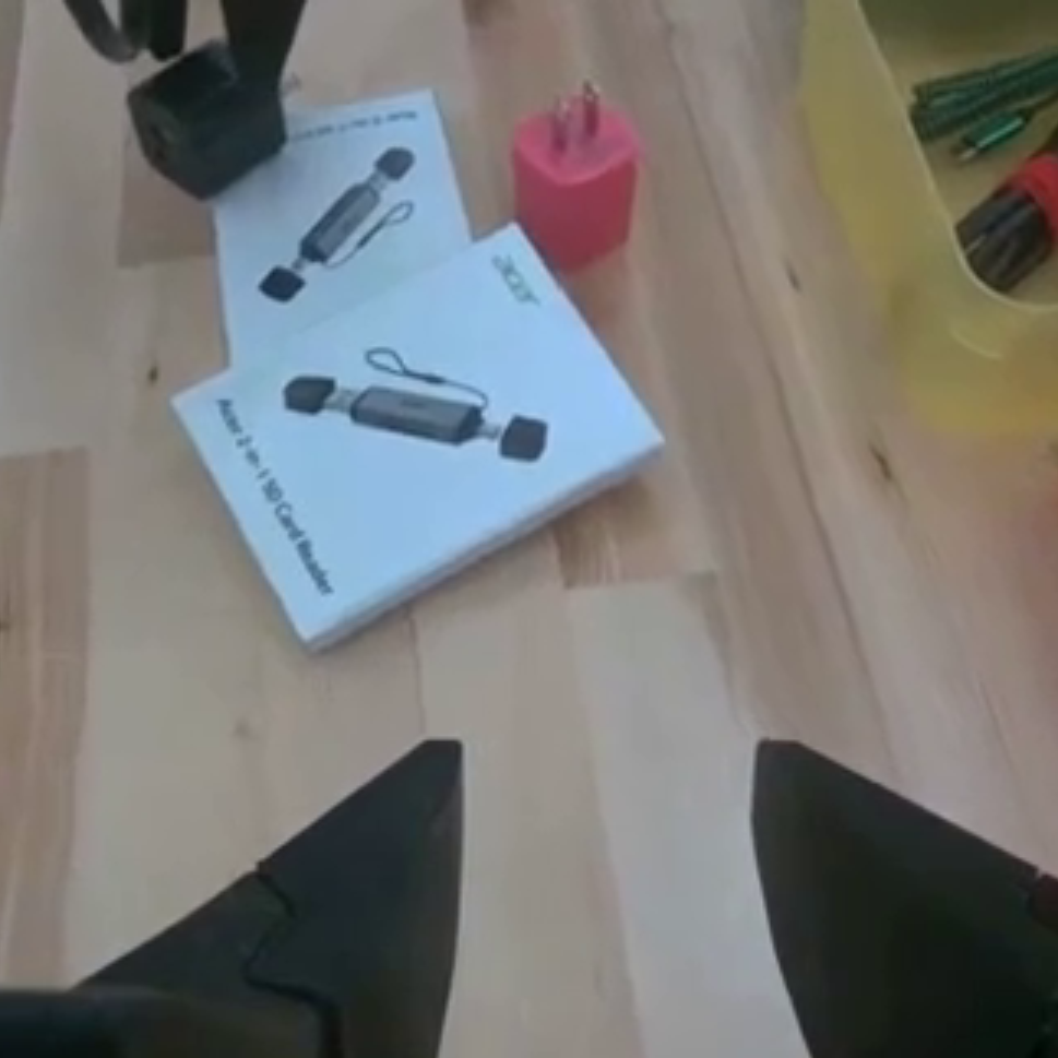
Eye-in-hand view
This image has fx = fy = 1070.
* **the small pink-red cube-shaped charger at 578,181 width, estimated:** 4.4 cm
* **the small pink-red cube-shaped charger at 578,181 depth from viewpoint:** 32.9 cm
